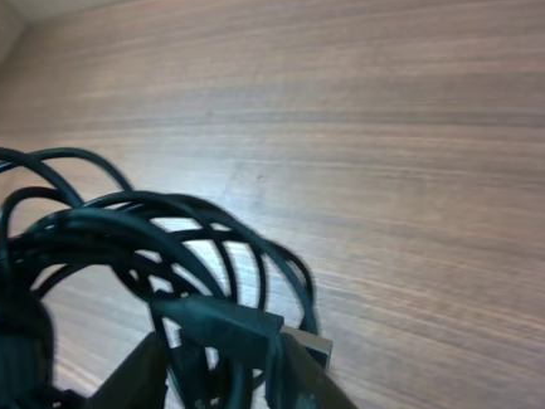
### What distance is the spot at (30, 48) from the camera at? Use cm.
71.4cm

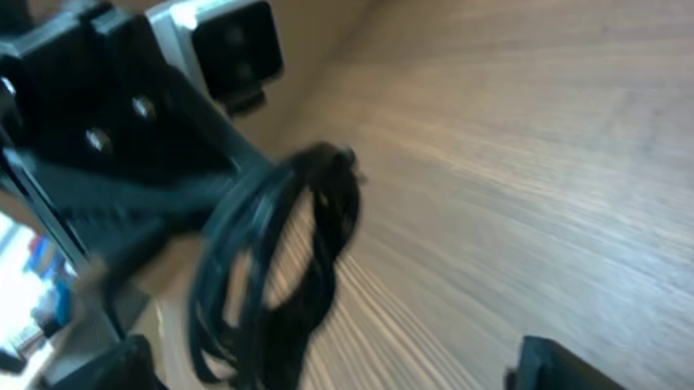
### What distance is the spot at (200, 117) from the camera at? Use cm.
18.2cm

